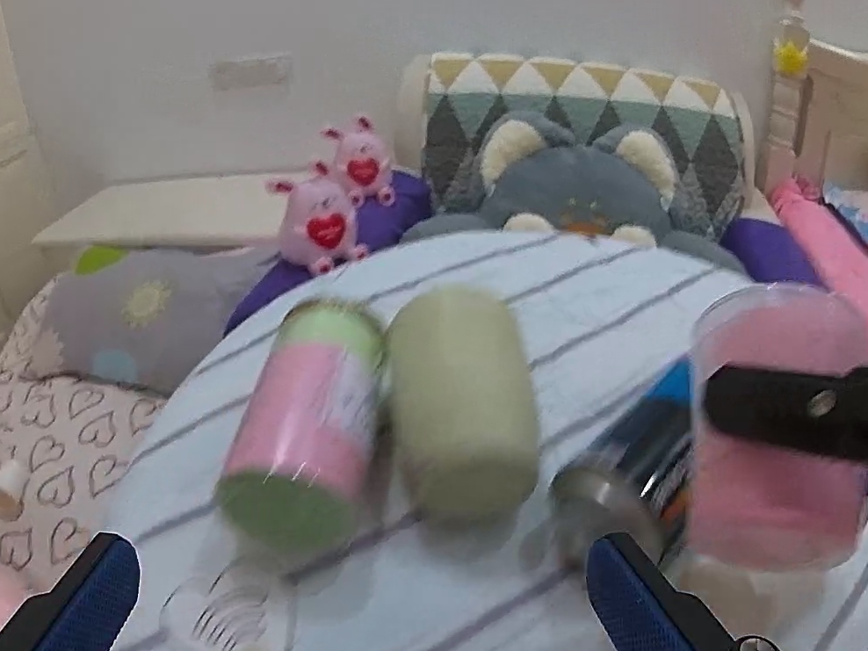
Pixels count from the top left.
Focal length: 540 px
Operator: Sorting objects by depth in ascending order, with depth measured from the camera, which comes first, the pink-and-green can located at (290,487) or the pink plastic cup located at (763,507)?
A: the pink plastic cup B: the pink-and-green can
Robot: A
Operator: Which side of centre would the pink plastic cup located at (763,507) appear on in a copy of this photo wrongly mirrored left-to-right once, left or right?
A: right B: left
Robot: B
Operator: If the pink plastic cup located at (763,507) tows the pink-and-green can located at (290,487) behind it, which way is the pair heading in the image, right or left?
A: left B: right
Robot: B
